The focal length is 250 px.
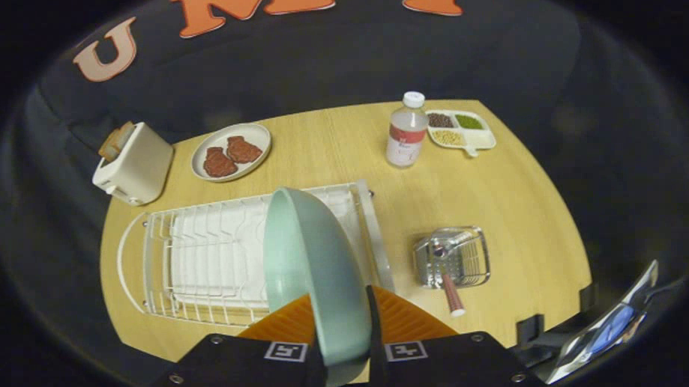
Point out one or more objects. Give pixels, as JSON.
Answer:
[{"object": "spoon", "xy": [447, 279]}, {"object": "plate", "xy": [313, 264]}]

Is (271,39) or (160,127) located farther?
(160,127)

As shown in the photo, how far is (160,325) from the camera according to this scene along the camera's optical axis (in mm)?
312

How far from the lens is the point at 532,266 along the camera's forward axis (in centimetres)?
32.9

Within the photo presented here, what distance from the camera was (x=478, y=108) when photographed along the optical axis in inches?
20.97

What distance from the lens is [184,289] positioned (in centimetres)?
34.4

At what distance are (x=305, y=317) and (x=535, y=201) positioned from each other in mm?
509

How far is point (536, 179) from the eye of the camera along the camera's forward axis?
42.4 cm

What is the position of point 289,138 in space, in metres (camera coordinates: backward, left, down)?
(-0.516, 0.119, -0.140)

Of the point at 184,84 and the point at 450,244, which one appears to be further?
the point at 184,84

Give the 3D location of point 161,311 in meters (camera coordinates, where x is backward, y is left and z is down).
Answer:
(-0.320, 0.353, 0.252)

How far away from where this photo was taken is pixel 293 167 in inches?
18.56

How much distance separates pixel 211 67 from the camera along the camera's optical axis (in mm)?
440

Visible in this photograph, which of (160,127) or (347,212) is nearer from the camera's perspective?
(347,212)

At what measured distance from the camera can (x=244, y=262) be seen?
1.207ft

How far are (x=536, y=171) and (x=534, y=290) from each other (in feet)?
0.99

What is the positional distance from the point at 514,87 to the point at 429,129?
41.4 centimetres

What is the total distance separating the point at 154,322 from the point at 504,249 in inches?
27.36
